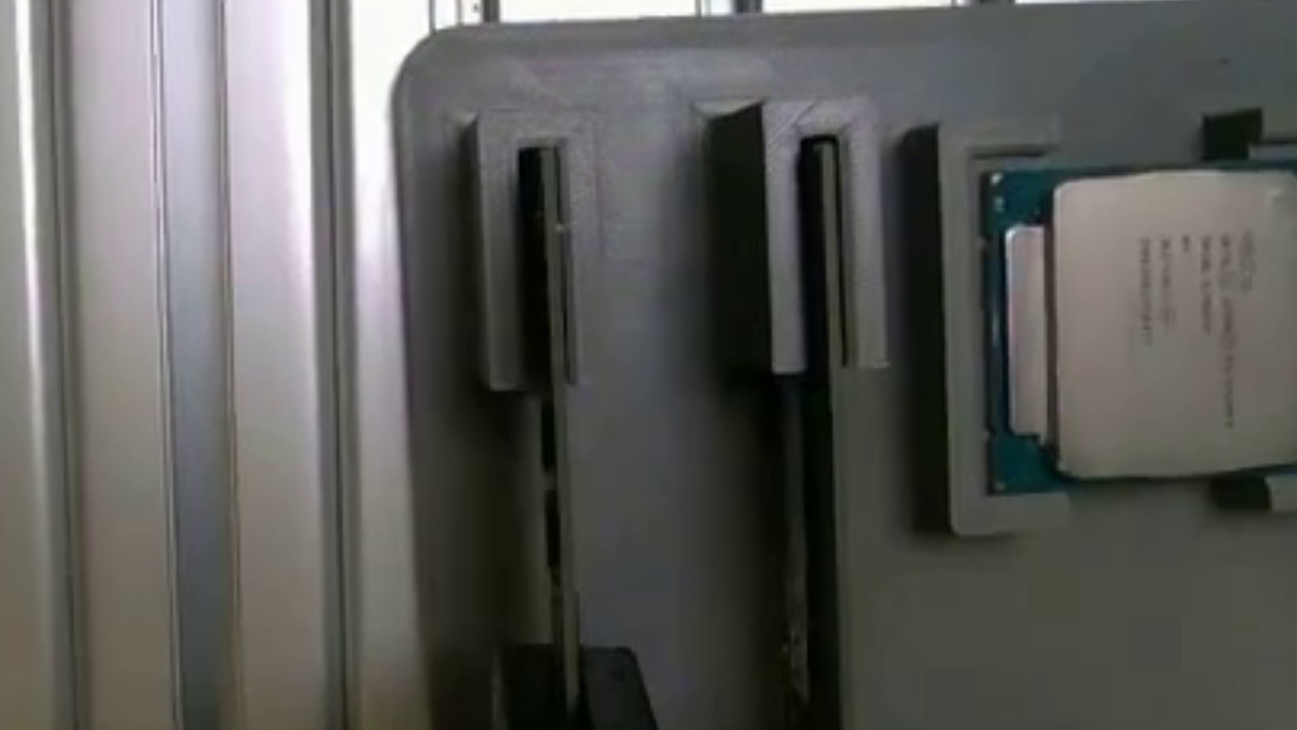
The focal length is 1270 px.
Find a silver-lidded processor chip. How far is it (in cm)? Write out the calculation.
Position in the image: (1180, 270)
Endpoints: (1180, 171), (1180, 475)
Span in the image = 475 - 171 = 304 px
Physical span: about 4.2 cm
Depth = focal length * physical span / span in the image = 1270 * 4.2 / 304 = 17.5 cm
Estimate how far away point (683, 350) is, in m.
0.179
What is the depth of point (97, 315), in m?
0.182
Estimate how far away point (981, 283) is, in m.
0.172
